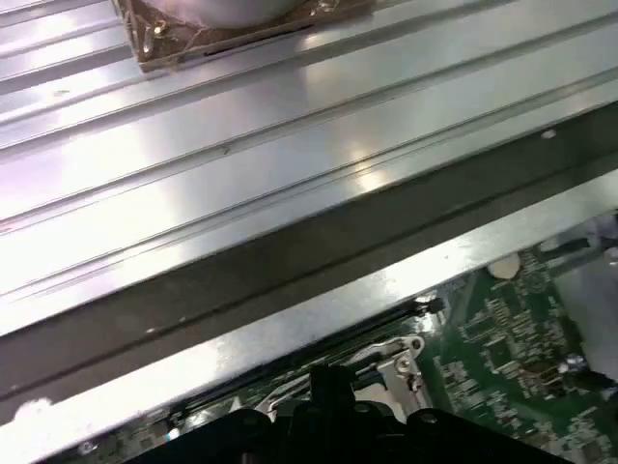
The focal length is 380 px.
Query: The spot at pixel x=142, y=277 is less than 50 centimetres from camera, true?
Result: yes
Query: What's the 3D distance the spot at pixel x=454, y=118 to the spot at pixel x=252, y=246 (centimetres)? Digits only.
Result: 15.6
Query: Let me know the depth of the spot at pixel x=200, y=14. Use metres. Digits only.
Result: 0.220
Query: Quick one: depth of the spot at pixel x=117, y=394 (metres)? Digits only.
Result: 0.185
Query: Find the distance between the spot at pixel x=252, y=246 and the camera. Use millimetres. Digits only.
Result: 211
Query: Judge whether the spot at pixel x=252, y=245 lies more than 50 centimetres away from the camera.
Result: no
